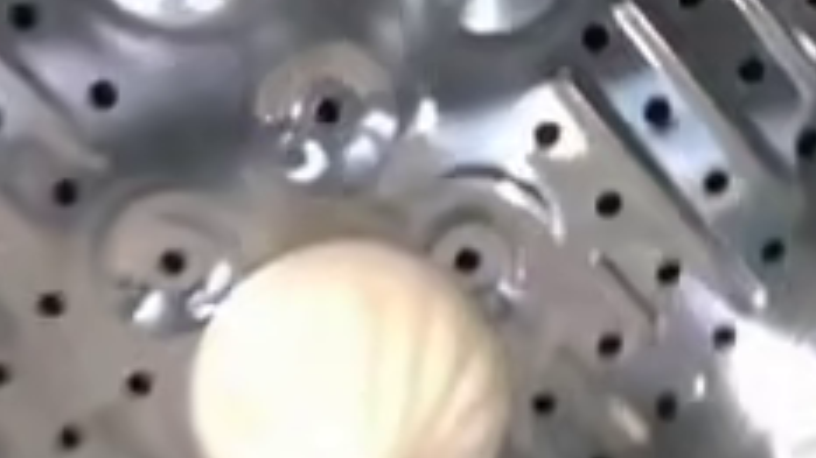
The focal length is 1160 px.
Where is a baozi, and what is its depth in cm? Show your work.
Position in the image: (344, 407)
Edge pixels: (196, 452), (502, 350)
Size in pixels = √((502 - 196)² + (452 - 350)²) = 323 px
True size ≈ 7.4 cm
Depth = focal length · true size / size in pixels = 1160 · 7.4 / 323 = 26.6 cm
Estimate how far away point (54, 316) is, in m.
0.28
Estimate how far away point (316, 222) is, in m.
0.28
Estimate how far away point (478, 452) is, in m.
0.27
